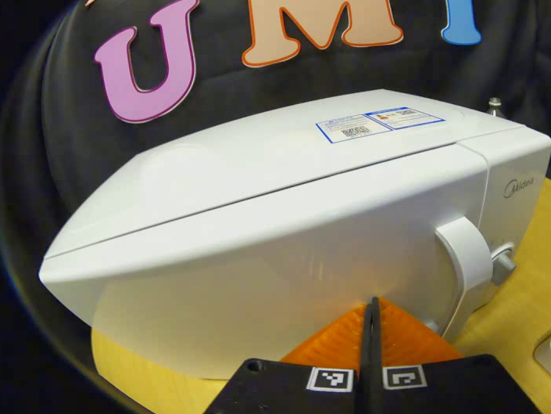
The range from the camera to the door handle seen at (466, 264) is 89 mm.
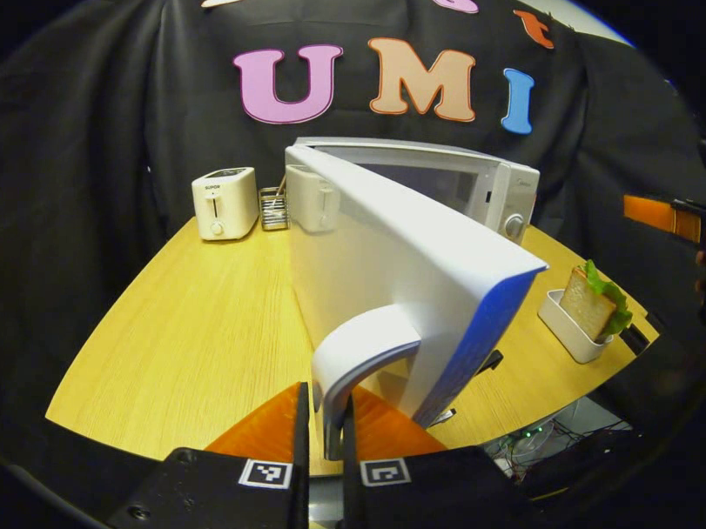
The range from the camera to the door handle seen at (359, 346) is 100 mm.
